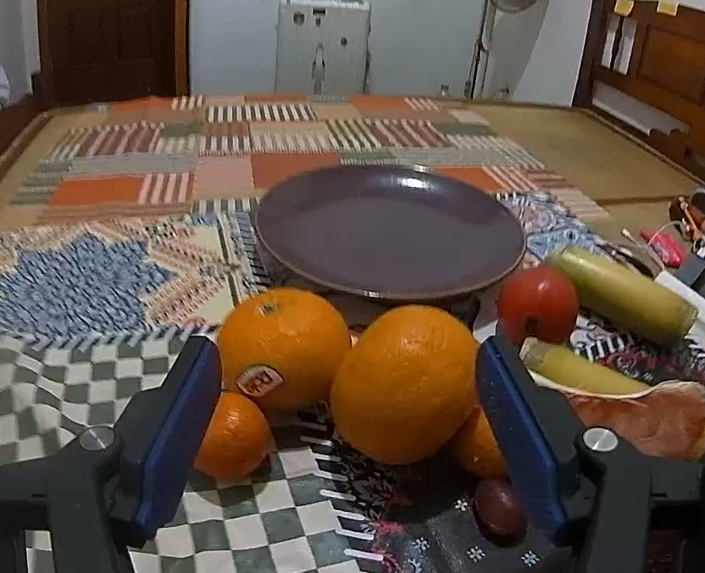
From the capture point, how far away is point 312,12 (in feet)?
5.18

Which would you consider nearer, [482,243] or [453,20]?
[482,243]

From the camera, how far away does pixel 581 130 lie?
4.476 feet

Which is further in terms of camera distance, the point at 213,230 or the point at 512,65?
the point at 512,65

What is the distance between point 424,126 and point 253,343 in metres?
1.10

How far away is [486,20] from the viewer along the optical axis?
1776 mm

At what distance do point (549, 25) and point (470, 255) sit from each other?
1.94 m

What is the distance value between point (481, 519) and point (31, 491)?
0.561 feet

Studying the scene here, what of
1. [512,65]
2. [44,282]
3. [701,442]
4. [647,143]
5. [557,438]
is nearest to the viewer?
[557,438]

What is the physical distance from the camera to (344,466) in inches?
7.86

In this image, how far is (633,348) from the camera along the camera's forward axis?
0.27 metres

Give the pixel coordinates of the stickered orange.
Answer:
[283,347]

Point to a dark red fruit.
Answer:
[498, 508]

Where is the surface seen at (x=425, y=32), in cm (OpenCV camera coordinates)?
(36.2, -122.1, 206.0)

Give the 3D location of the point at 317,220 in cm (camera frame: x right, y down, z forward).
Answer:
(-2.6, -4.9, 35.2)

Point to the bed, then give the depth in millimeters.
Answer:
(318, 141), 1031 millimeters

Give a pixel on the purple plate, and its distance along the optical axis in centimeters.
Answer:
(388, 227), 35.5 centimeters

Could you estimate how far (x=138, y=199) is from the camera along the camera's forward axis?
2.481 ft

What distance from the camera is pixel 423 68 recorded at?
217.0cm

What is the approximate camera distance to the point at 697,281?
58.3 cm

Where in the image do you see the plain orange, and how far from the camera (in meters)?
[404,382], 0.167 meters

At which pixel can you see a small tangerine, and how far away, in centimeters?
(233, 436), 17.8 centimeters

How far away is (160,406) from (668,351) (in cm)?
31.1
